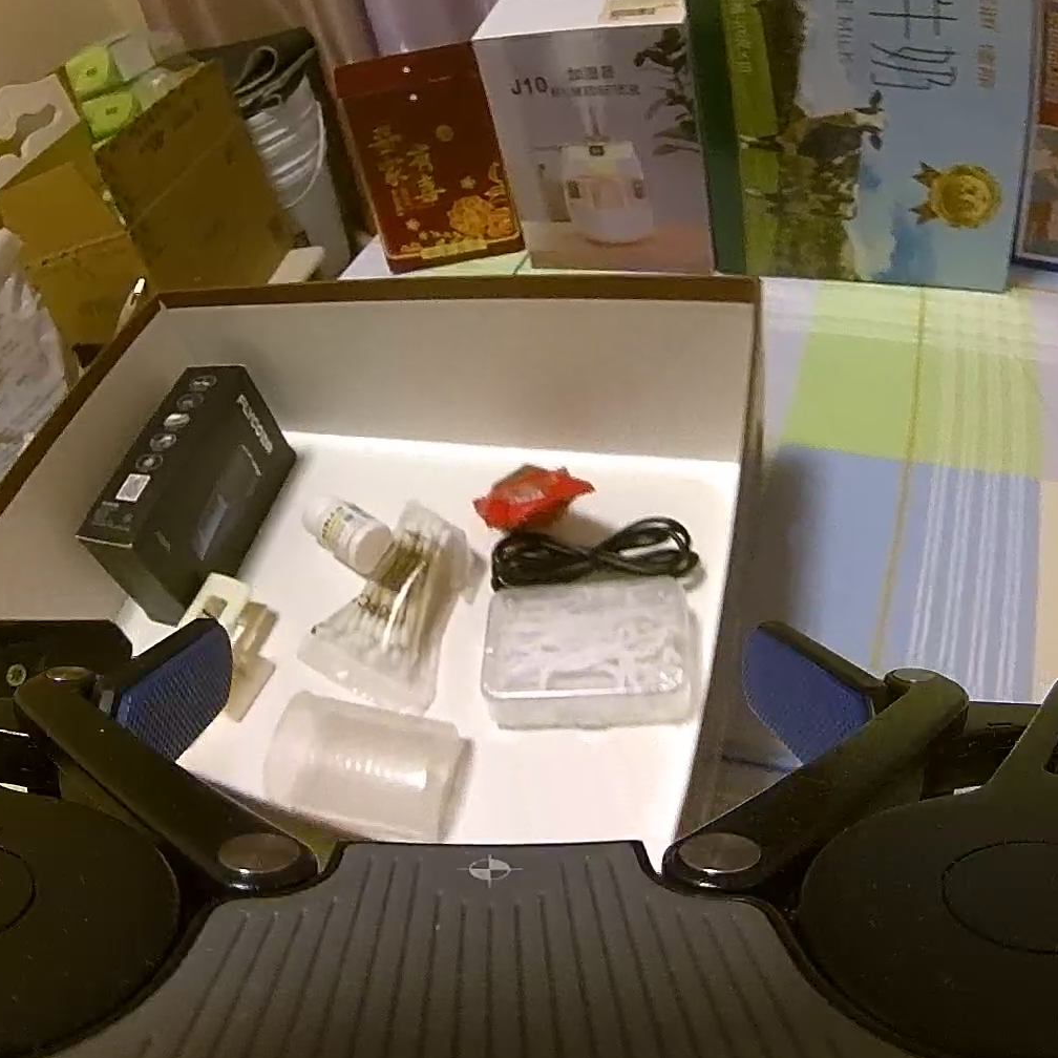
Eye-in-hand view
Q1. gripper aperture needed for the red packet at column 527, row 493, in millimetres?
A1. roughly 30 millimetres

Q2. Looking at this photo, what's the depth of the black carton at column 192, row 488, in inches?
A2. 15.1 inches or so.

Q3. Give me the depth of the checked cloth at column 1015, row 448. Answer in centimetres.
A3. Around 34.8 centimetres.

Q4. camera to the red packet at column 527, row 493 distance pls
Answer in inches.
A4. It's 14.0 inches away.

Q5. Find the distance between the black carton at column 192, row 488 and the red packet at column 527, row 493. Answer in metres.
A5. Straight line: 0.172 metres.

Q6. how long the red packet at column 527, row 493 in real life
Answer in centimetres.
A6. Approximately 4.4 centimetres.

